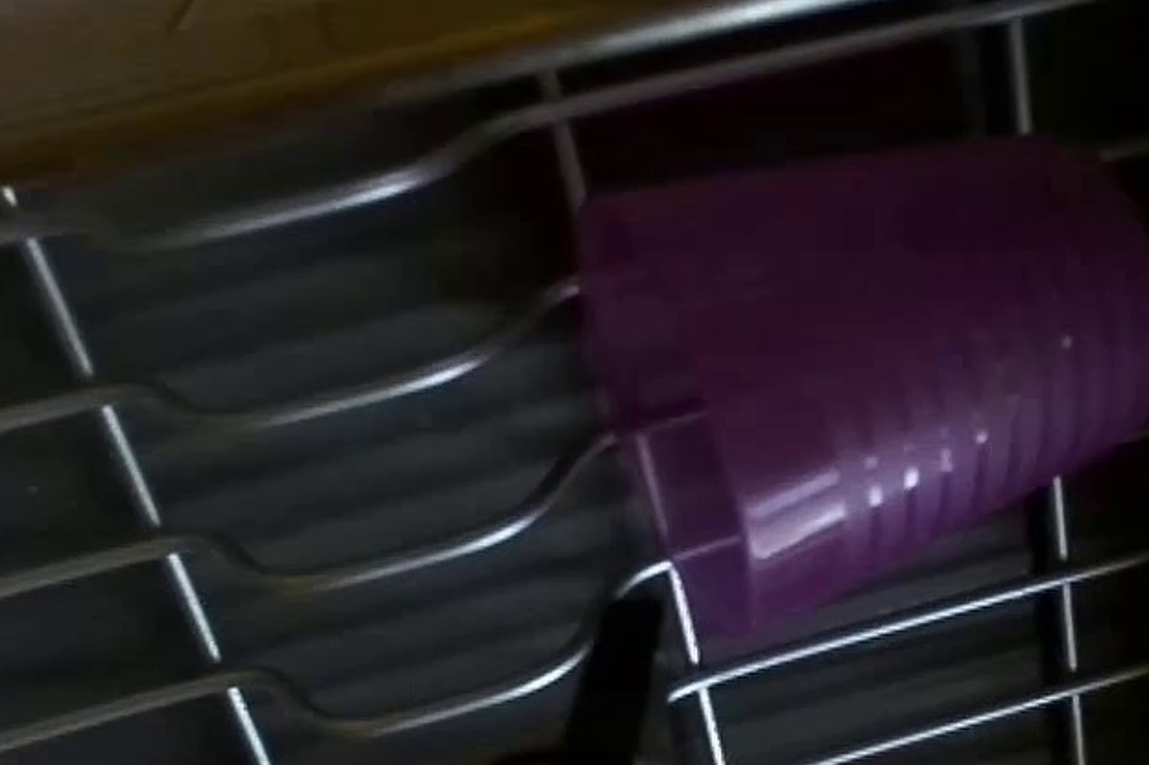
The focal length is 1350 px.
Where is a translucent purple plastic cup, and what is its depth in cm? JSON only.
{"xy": [875, 319], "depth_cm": 20.0}
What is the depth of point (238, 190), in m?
0.228
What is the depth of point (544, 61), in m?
0.162
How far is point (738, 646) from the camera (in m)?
0.295
